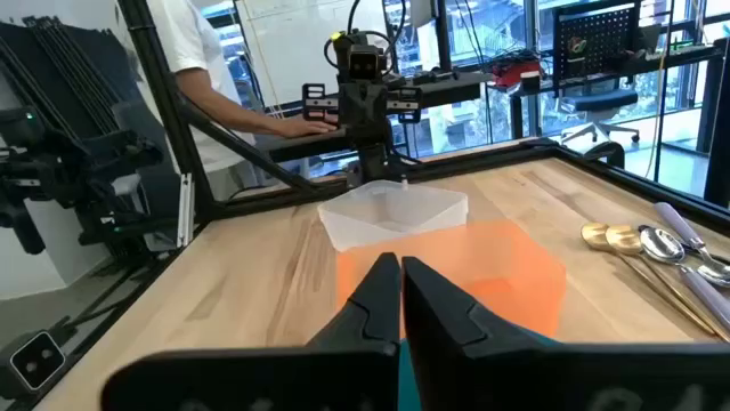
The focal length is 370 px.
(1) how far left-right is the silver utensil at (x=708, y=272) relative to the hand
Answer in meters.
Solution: right: 0.306m
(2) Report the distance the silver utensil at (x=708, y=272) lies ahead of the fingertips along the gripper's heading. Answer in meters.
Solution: 0.206m
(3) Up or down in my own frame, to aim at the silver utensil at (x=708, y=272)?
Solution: down
